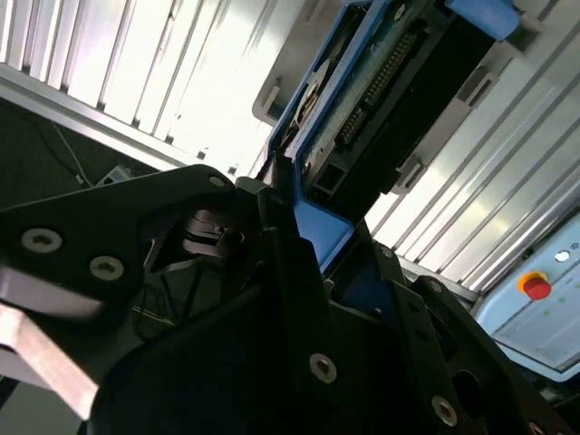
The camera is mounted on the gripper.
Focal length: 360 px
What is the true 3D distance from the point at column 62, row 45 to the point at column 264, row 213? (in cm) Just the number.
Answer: 38.4
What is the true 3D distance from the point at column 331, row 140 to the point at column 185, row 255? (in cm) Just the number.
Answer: 5.9
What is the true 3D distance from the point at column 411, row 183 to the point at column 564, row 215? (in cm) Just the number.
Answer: 22.5
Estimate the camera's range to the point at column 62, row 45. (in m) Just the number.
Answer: 0.363
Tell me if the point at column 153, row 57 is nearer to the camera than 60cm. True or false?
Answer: True.
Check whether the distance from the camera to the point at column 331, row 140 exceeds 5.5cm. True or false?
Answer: True.
